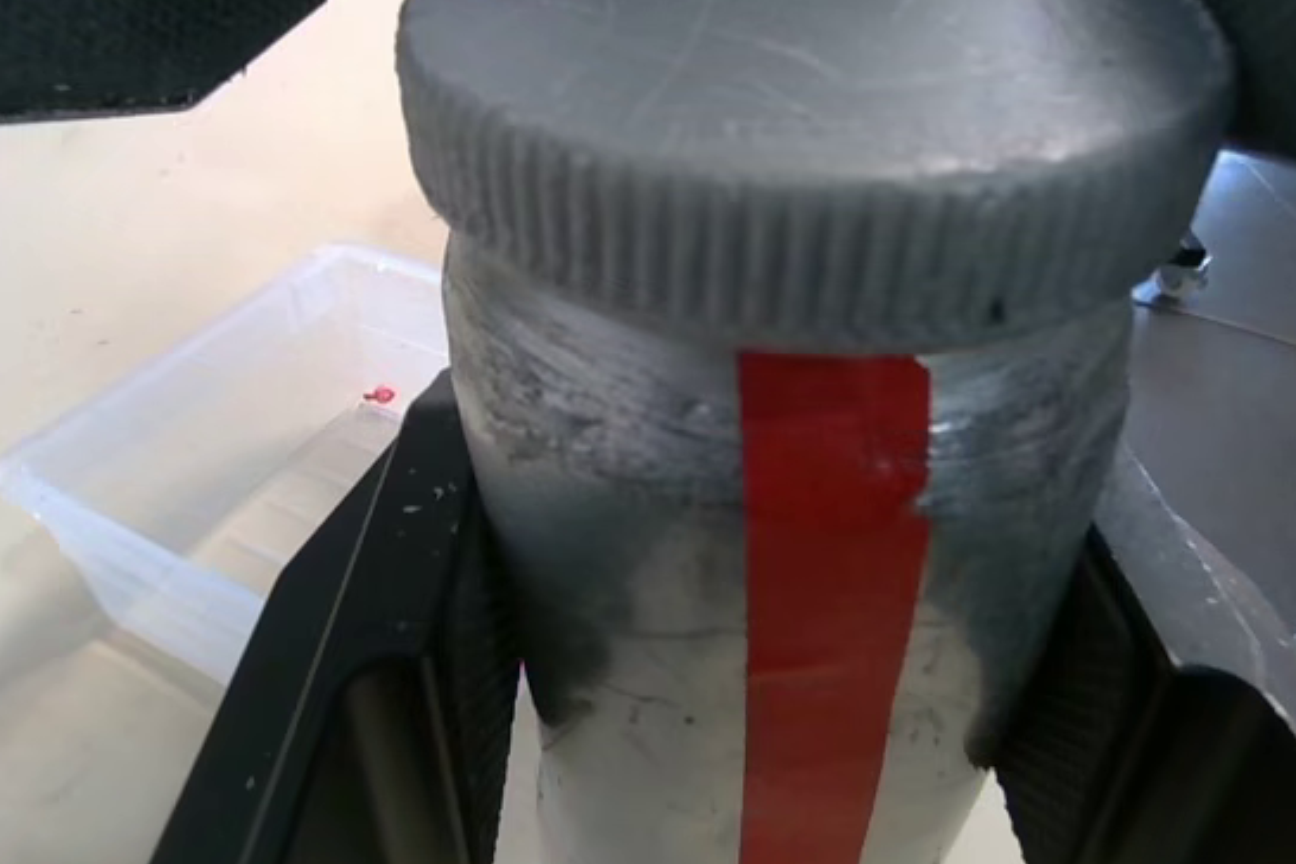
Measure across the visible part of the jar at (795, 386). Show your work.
Actual size ≈ 4.4 cm
Opposite edges: (456, 386), (1126, 386)
Apparent size = 1126 - 456 = 670 px
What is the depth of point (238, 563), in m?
0.215
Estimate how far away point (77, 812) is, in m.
0.176
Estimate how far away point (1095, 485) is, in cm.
6.2
